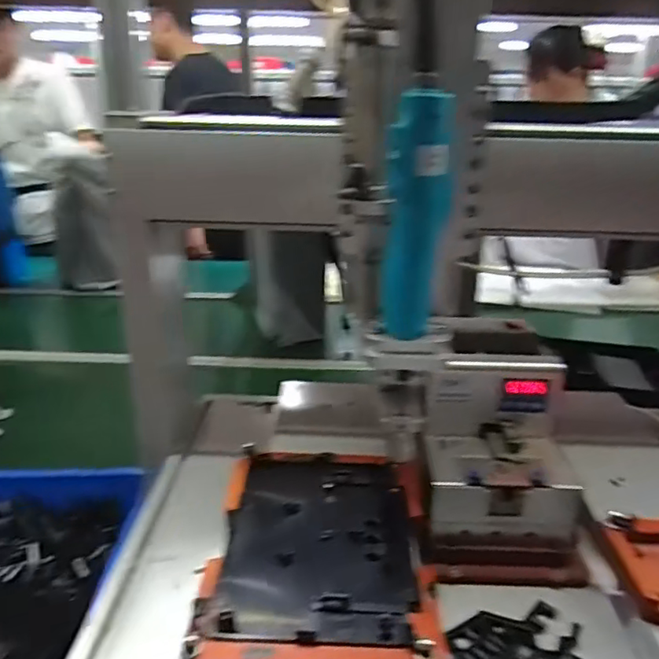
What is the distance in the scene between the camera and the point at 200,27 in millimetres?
2125

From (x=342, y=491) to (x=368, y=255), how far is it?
19.8 centimetres

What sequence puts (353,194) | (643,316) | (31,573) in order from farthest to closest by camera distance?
(643,316) > (31,573) > (353,194)

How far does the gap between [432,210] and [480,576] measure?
30.4cm

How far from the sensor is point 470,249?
0.46 meters

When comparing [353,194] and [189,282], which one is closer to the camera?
[353,194]

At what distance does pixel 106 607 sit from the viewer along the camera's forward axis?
0.45 m

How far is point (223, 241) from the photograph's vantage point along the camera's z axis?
2.12m

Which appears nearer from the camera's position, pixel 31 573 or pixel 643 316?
pixel 31 573

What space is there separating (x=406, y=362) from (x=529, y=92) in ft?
4.56

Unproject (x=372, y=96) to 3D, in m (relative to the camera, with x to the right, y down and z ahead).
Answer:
(0.030, -0.161, 0.403)

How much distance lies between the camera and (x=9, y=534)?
634 millimetres

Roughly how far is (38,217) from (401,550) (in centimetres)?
192.3

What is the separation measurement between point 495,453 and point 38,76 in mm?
1870

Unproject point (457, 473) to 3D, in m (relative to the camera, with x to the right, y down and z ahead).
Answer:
(0.105, 0.118, 0.481)

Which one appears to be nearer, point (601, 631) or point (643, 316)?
point (601, 631)

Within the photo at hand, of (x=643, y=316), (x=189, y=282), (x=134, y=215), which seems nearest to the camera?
(x=134, y=215)

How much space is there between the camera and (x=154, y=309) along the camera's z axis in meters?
0.60

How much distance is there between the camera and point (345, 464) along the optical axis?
0.52 metres

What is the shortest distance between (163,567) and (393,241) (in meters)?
0.33

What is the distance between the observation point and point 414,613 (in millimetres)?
380

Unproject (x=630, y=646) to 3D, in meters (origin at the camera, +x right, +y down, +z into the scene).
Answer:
(0.220, 0.232, 0.427)

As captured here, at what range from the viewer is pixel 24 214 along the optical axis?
6.363 feet
